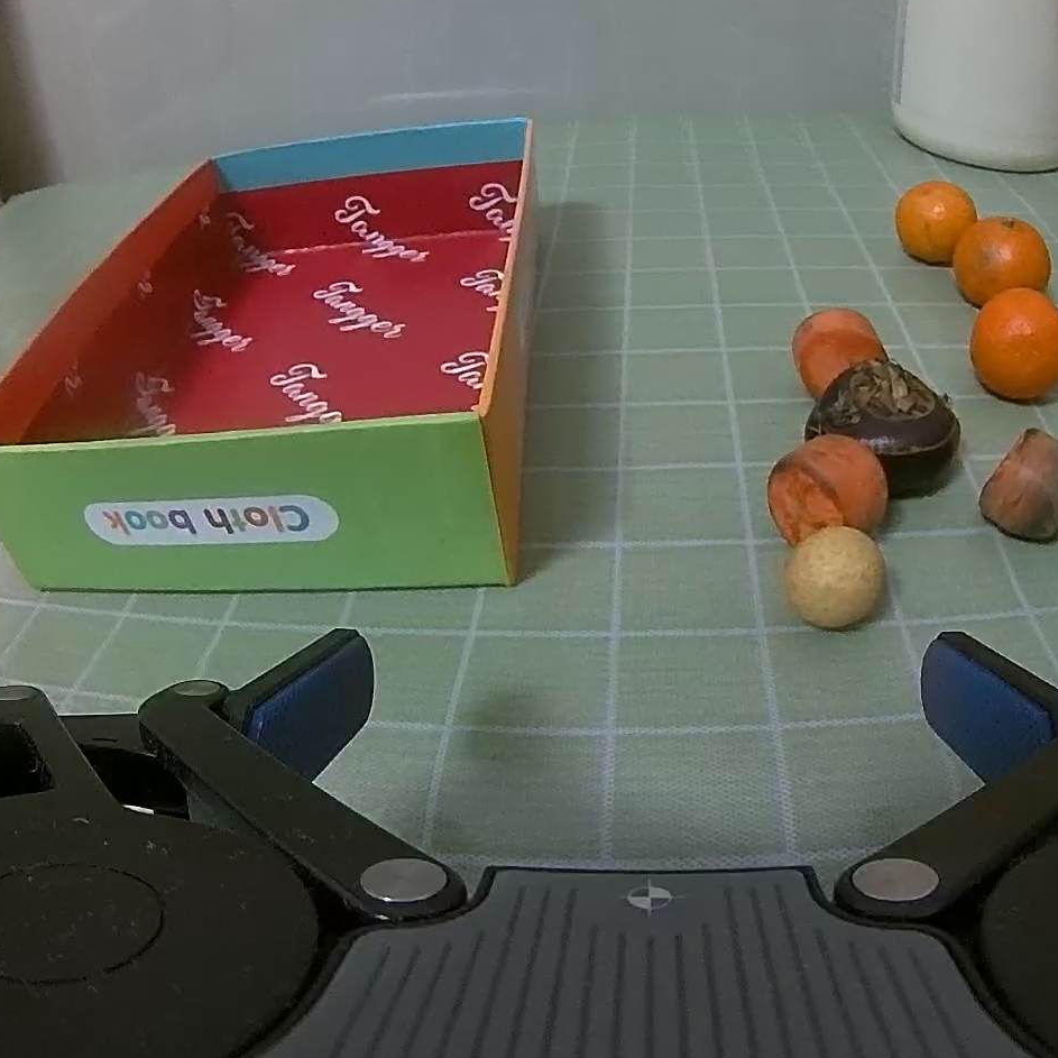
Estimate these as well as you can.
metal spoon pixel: Metal spoon not found
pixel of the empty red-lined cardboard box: <259, 494>
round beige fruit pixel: <834, 578>
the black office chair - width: Not in this picture
